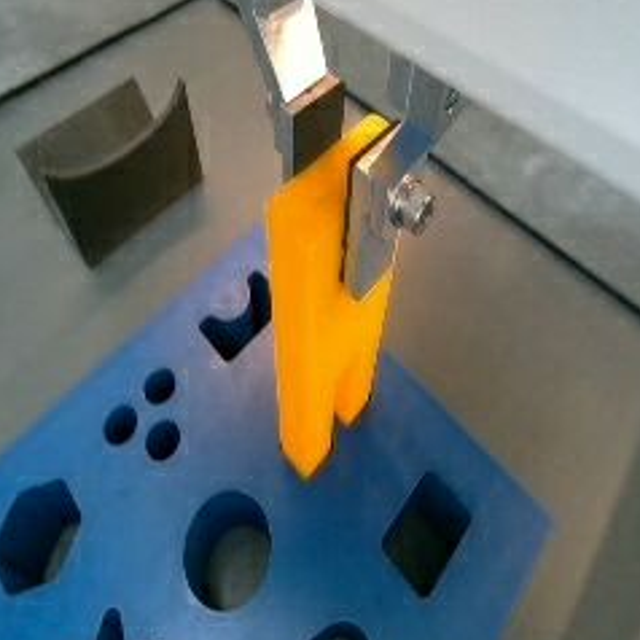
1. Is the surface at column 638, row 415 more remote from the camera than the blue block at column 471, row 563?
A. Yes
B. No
A. Yes
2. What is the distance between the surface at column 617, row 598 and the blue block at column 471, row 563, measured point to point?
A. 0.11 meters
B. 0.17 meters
A. 0.11 meters
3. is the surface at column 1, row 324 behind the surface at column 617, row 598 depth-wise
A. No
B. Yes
B. Yes
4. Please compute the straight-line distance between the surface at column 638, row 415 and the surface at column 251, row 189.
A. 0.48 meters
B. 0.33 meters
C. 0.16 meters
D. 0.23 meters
B. 0.33 meters
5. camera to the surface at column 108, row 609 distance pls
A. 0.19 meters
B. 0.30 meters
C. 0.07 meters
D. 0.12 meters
A. 0.19 meters
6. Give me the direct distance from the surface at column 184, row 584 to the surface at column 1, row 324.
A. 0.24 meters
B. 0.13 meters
A. 0.24 meters
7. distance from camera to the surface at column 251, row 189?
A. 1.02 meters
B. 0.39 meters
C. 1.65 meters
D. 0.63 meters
B. 0.39 meters
